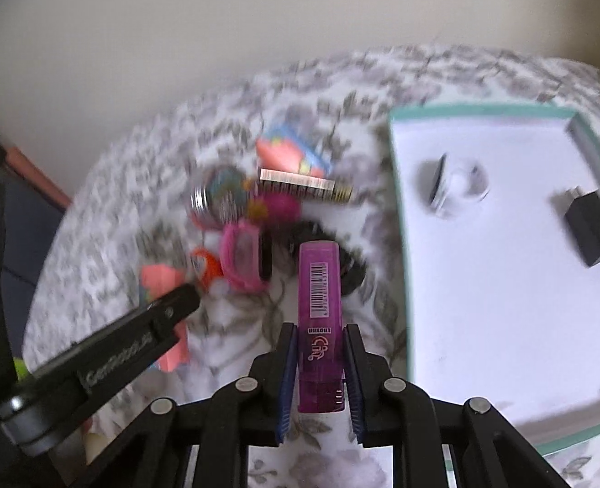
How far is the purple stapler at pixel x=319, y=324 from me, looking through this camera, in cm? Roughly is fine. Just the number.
12
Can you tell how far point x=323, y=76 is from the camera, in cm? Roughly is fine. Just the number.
38
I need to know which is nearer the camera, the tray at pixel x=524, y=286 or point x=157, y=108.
tray at pixel x=524, y=286
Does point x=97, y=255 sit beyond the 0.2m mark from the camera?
yep
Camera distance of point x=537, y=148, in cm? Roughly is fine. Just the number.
20
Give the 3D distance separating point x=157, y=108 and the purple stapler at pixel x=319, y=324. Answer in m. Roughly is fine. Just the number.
0.74
